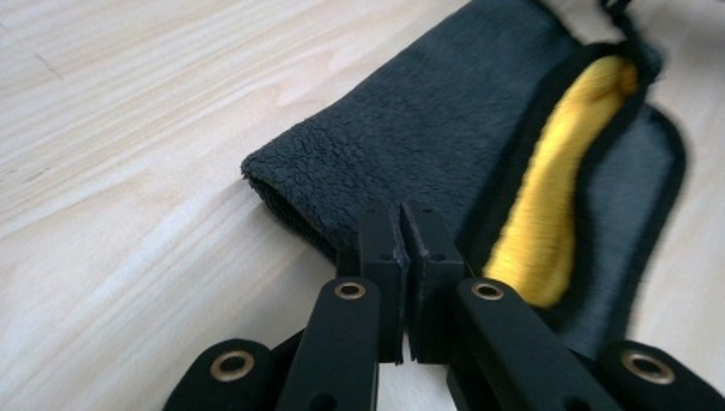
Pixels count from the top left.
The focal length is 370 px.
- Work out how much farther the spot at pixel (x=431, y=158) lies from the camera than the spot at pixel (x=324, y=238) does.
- It's 1in farther away.
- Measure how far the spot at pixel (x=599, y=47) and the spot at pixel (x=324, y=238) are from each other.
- Straight line: 7in.
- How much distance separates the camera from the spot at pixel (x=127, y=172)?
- Approximately 6in.
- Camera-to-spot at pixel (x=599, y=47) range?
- 8in or so.
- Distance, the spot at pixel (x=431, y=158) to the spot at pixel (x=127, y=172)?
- Straight line: 5in.
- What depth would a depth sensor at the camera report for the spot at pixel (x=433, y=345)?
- Maybe 3in.
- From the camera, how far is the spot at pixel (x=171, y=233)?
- 5in or so.
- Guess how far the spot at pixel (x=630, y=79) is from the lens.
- Depth: 8in.
